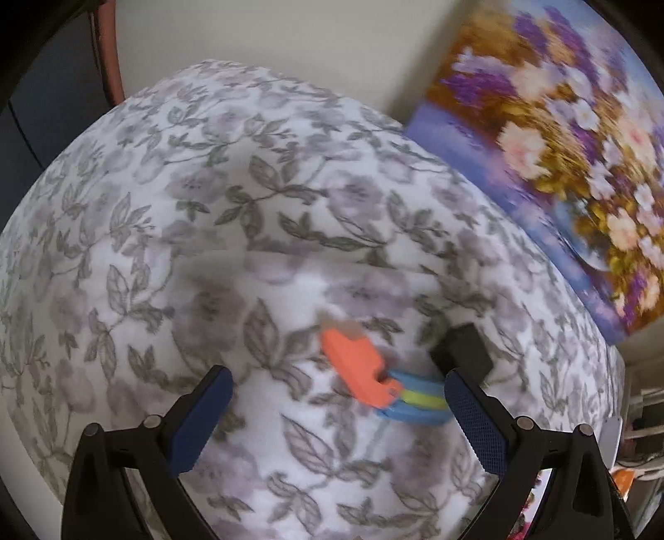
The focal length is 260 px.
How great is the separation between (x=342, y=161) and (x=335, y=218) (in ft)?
0.282

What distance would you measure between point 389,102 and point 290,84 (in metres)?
0.169

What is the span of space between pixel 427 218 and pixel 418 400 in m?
0.188

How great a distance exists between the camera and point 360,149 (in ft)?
0.915

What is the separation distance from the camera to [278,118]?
275 mm

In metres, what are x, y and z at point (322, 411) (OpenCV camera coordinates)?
(-0.011, 0.089, 0.176)

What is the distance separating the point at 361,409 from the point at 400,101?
43.8 cm

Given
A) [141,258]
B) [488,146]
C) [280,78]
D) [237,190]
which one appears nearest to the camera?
[141,258]

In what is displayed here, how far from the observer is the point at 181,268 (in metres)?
0.185

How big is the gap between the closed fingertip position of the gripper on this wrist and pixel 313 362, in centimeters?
6.1

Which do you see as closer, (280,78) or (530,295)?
(530,295)

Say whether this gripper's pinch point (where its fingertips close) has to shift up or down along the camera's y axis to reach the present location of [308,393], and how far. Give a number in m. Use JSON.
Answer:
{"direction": "down", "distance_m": 0.040}

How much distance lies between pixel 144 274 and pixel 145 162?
16.2cm

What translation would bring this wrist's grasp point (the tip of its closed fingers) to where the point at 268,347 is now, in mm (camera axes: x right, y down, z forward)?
(-50, 6, 53)

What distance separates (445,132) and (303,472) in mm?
414

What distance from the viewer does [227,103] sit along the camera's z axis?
274mm

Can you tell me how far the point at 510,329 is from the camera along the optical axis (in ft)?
0.763

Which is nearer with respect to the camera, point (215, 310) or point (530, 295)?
point (215, 310)

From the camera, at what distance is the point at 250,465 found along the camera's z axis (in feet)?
0.494

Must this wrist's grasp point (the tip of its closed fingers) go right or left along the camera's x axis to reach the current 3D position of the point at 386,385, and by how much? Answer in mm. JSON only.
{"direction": "right", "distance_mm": 36}

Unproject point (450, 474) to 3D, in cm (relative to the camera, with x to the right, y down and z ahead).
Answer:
(10.5, 16.7, 17.3)

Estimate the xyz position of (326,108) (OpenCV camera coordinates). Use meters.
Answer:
(-0.015, -0.269, 0.302)

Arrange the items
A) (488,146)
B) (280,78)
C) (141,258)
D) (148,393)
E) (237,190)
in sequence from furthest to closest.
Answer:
(280,78) → (488,146) → (237,190) → (141,258) → (148,393)

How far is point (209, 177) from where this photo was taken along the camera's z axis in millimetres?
224

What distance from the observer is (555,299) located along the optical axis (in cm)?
27.2

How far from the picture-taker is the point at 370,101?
0.339 meters

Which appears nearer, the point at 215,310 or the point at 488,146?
the point at 215,310
